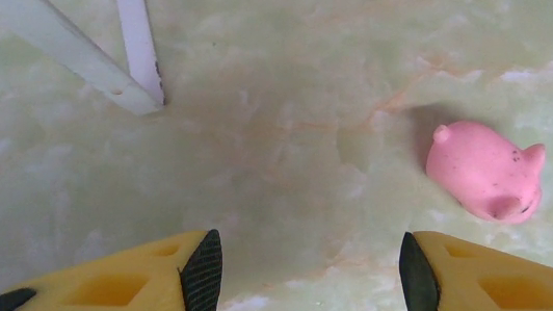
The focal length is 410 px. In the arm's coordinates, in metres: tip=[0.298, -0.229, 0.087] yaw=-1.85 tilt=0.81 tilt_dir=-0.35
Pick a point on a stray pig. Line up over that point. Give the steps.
Stray pig: at (486, 173)
Going straight down, the gripper lands at: (299, 224)
Gap right in the picture ≈ 0.067 m
Gap up in the picture ≈ 0.019 m
Picture right, in the arm's axes = (cos(yaw), sin(yaw)) = (cos(-1.85), sin(-1.85)) = (-0.276, -0.961)
Picture up, in the arm's axes = (-sin(yaw), cos(yaw)) = (0.961, -0.276)
Move = gap right × picture right + gap up × picture up = 0.067 × (-0.276, -0.961) + 0.019 × (0.961, -0.276) = (0.000, -0.070) m
Goal = tip + move = (0.298, -0.229) + (0.000, -0.070) = (0.298, -0.299) m
Distance to move = √(0.000² + (-0.070)²) = 0.070 m
Lined up to begin with (within 0.02 m)? 0.070 ≥ 0.02, so no
